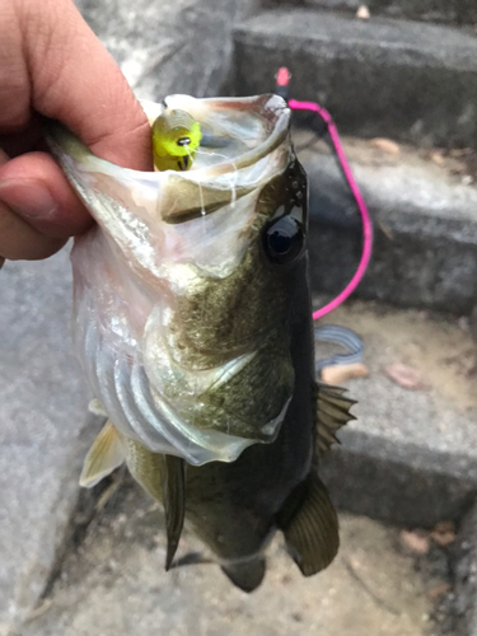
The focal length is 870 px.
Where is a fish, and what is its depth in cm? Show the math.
Pixel: (209, 335)
Edges: (171, 98), (251, 590)
Size in the image = sqrt((251 - 171)^2 + (590 - 98)^2) = 498 px
Actual size: about 17.7 cm
Distance = focal length * actual size / size in the image = 870 * 17.7 / 498 = 30.9 cm
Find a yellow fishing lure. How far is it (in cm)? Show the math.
Pixel: (174, 140)
Edges: (172, 169), (178, 111)
Size in the image = sqrt((178 - 172)^2 + (169 - 111)^2) = 58 px
Actual size: about 1.9 cm
Distance = focal length * actual size / size in the image = 870 * 1.9 / 58 = 28.5 cm
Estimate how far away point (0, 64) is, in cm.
29.2
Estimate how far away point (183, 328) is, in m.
0.30
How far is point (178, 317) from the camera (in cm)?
29.6
